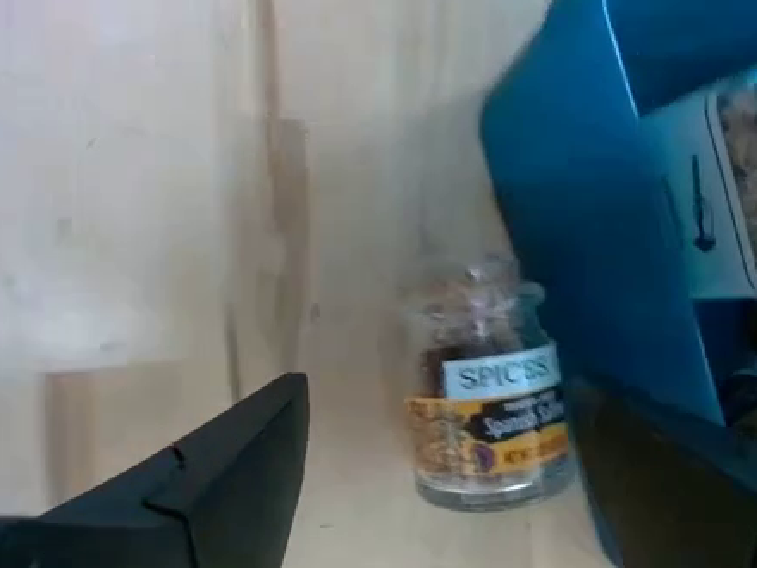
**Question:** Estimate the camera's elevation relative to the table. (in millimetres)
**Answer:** ~155 mm

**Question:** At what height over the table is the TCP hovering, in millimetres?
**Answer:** ~55 mm

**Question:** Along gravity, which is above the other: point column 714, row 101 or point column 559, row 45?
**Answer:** point column 714, row 101

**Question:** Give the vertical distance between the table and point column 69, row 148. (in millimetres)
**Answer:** ~0 mm

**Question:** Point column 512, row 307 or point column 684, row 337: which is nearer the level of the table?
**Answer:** point column 512, row 307

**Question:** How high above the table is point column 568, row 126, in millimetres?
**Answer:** ~47 mm

